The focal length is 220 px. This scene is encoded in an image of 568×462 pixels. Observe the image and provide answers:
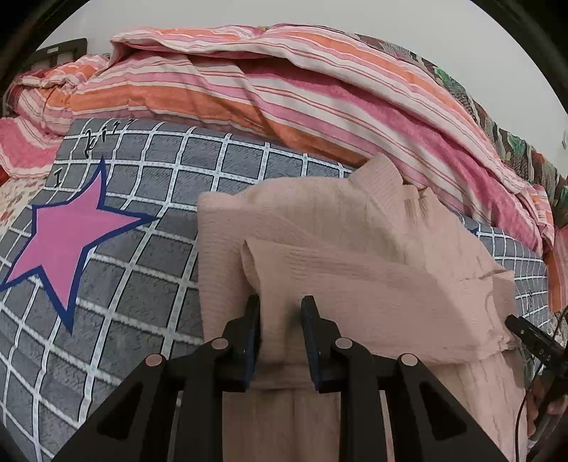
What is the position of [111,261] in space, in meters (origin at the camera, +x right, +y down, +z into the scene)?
(-0.125, 0.011, 0.125)

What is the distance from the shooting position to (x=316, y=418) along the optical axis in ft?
0.27

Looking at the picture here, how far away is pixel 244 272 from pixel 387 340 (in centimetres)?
9.6

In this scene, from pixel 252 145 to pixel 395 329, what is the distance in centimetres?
20.5

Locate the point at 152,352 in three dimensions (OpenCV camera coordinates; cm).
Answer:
(-7.2, 5.9, 9.6)

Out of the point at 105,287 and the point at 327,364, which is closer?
the point at 327,364

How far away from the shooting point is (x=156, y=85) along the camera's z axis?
0.619 feet

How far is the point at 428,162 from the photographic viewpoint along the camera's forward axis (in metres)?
0.22

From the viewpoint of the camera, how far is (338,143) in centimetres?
22.5

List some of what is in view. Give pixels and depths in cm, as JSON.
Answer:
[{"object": "grey checked blanket", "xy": [149, 284], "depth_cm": 12.5}]

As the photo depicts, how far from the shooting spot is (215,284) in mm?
124

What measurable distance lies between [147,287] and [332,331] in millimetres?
116

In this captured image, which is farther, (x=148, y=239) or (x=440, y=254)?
(x=440, y=254)

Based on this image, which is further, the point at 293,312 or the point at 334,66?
the point at 334,66

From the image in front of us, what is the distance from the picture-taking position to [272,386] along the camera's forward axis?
92 mm

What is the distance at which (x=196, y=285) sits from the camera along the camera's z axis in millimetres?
138

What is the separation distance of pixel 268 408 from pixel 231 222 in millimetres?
117

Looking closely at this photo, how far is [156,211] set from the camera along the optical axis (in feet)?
0.57
